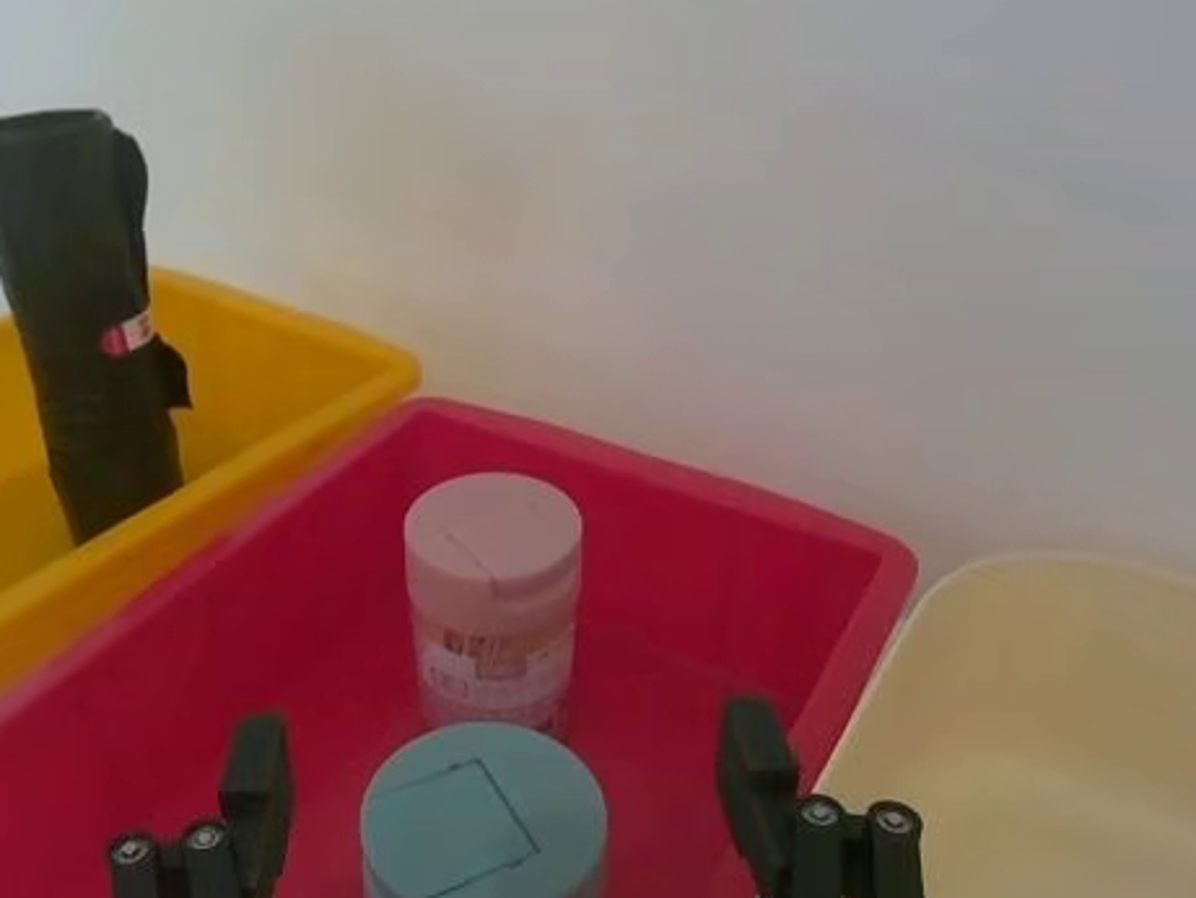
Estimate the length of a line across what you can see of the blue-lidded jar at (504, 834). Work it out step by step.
Physical size ≈ 4.7 cm
Edge pixels: (360, 847), (606, 825)
Apparent size = √((606 − 360)² + (847 − 825)²) = 247 px
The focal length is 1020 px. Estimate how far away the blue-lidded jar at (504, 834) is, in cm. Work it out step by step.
Depth = focal length × physical size ÷ apparent size = 1020 × 4.7 ÷ 247 = 19.4 cm
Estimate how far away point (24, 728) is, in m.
0.24
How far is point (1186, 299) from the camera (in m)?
0.28
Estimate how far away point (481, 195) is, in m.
0.41
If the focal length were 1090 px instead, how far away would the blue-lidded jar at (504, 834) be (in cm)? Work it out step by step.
Depth = focal length × physical size ÷ apparent size = 1090 × 4.7 ÷ 247 = 20.7 cm
